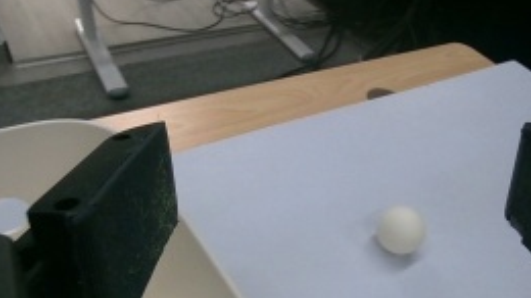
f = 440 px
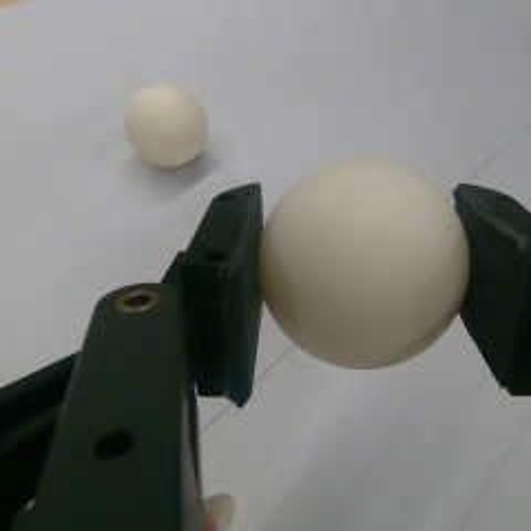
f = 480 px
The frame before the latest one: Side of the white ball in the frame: right.
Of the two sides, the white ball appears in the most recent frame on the left.
